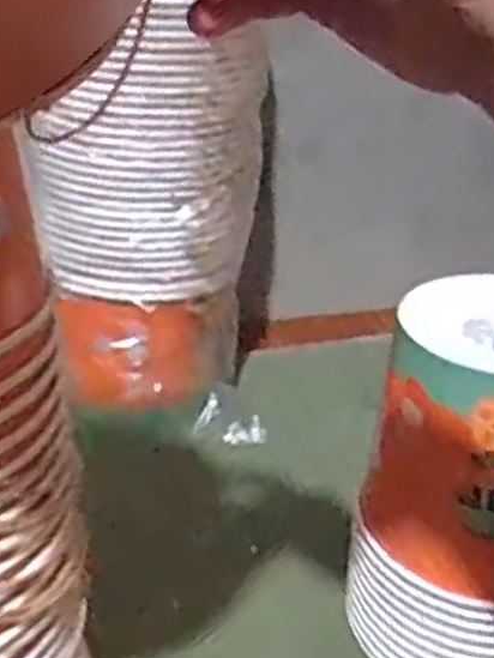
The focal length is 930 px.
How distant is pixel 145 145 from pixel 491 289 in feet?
0.903

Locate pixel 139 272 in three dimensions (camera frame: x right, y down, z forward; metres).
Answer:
(-0.081, -0.044, 0.719)

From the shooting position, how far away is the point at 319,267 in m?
0.967

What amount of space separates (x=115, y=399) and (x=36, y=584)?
0.331 metres

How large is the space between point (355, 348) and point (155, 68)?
37.1cm

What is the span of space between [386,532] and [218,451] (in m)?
0.239

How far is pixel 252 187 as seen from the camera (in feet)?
2.440

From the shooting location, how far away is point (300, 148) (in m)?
0.913

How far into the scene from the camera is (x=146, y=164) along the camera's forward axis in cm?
68.8

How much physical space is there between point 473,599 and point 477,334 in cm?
14.5

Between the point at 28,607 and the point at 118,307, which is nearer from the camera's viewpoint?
the point at 28,607

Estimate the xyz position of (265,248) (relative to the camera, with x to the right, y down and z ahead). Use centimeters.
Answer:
(2.0, -8.6, 97.8)

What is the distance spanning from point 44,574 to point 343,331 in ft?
1.974

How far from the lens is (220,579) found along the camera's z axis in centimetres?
66.5

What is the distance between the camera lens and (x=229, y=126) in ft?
2.276

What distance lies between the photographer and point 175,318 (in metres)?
0.739

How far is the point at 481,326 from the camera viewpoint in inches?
21.68

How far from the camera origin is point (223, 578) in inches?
26.23

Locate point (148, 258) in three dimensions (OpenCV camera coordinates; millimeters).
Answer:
(-75, -55, 718)

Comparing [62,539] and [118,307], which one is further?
[118,307]
